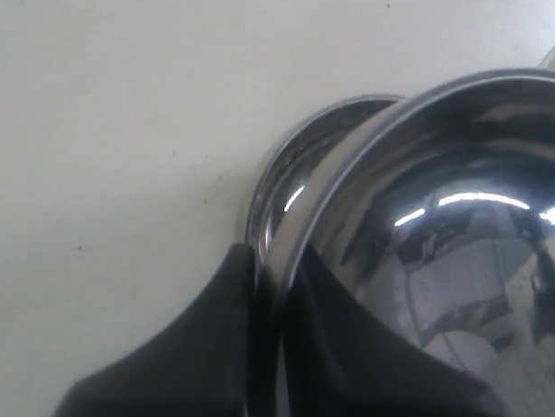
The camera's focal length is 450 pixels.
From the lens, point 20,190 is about 21.5 cm away.
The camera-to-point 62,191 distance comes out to 22.1 cm.
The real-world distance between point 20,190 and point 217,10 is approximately 14.2 cm.
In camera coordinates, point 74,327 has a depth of 22.0 cm.
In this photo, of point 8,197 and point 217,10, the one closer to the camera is point 8,197.
